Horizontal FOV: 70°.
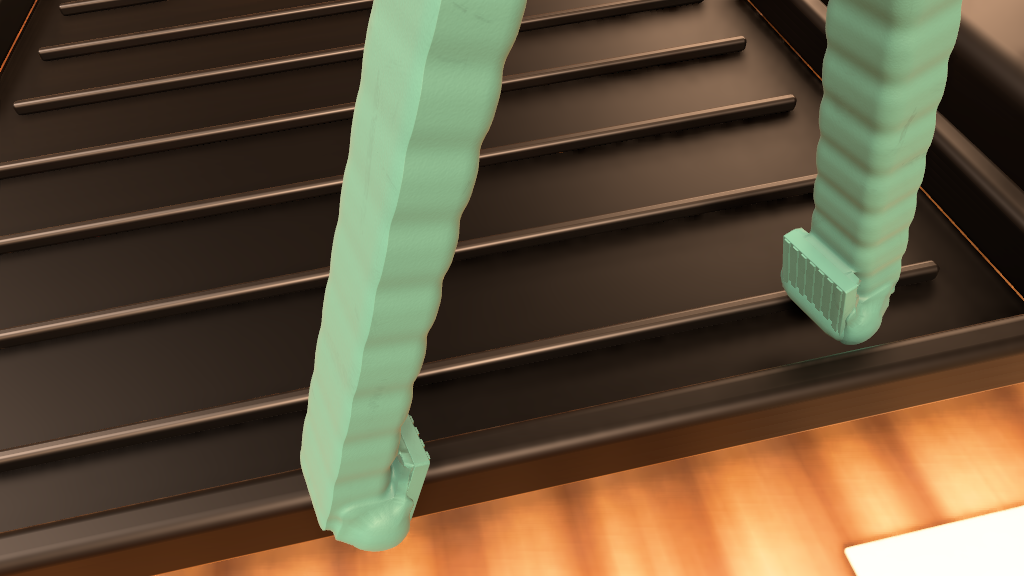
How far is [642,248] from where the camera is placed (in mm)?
399

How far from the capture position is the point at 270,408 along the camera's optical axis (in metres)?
0.335

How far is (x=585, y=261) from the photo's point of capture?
39.5 cm

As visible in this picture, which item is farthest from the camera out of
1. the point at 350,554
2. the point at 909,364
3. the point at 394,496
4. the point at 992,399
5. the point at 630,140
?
the point at 630,140

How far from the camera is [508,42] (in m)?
0.149

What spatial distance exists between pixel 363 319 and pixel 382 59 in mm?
65

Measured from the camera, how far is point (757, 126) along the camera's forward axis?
1.525 feet

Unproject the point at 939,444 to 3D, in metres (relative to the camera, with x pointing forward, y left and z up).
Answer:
(0.340, -0.197, -0.072)

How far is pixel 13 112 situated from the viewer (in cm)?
53.6

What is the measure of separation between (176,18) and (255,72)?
5.45 inches

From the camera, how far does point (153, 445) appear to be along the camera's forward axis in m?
0.335

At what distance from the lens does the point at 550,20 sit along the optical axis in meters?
0.560

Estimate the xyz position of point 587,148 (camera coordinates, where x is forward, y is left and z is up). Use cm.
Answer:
(46.1, -4.7, 8.7)

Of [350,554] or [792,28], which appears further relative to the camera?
[792,28]

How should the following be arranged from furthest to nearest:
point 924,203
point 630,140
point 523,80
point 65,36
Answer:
point 65,36
point 523,80
point 630,140
point 924,203

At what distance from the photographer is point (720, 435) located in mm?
302

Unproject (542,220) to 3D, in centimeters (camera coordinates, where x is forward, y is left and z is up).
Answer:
(41.9, -1.7, 3.8)

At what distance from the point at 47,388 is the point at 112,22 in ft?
1.291

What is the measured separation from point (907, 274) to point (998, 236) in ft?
0.165

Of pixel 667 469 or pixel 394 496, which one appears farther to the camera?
pixel 667 469

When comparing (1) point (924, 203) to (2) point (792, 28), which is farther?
(2) point (792, 28)

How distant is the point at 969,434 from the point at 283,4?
1.910 feet

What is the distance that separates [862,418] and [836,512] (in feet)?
0.140
